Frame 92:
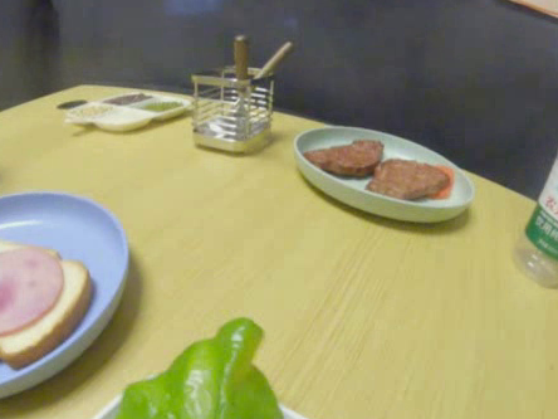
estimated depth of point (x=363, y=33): 63 cm.
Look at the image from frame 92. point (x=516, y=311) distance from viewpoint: 30 cm.
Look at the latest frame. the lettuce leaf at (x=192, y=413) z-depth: 13 cm.
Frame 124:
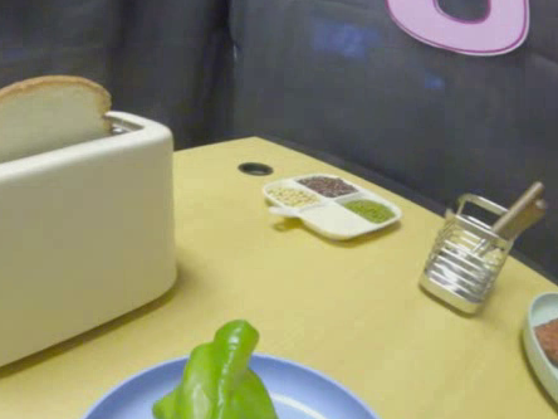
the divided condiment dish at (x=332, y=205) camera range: 56 cm.
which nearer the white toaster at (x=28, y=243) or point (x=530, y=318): The white toaster at (x=28, y=243).
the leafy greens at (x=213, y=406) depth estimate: 13 cm.
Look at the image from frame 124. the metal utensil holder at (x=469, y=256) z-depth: 38 cm.
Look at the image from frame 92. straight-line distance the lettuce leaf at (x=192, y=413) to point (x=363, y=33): 69 cm.
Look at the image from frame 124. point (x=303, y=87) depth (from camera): 82 cm.
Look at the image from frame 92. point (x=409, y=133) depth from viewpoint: 68 cm.
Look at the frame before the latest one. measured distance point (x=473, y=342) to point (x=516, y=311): 7 cm.
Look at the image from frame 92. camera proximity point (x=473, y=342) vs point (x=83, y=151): Point (x=473, y=342).
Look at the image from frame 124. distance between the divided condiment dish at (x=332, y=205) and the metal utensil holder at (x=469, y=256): 22 cm.
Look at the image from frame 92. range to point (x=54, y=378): 20 cm.
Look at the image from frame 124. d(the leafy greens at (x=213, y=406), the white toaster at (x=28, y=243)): 18 cm.
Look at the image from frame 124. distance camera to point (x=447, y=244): 40 cm.
